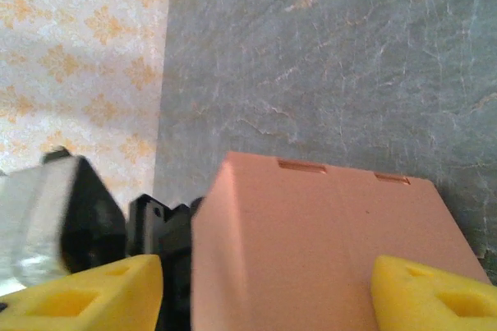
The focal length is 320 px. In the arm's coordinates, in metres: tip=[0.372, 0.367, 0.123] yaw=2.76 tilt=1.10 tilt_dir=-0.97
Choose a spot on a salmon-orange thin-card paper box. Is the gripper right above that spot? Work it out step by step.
Salmon-orange thin-card paper box: at (291, 234)
Where the gripper would land: (267, 270)
Gap right in the picture ≈ 0.004 m
Gap up in the picture ≈ 0.010 m
Picture right, in the arm's axes = (cos(yaw), sin(yaw)) = (cos(2.76), sin(2.76)) = (-0.928, 0.372)
Picture up, in the arm's axes = (-sin(yaw), cos(yaw)) = (-0.372, -0.928)
Move = gap right * picture right + gap up * picture up = 0.004 * (-0.928, 0.372) + 0.010 * (-0.372, -0.928) = (-0.007, -0.008) m
Target = tip + move = (0.372, 0.367) + (-0.007, -0.008) = (0.365, 0.359) m
Distance to move = sqrt((-0.007)^2 + (-0.008)^2) = 0.011 m
Lined up (within 0.02 m)? 0.011 < 0.02, so yes
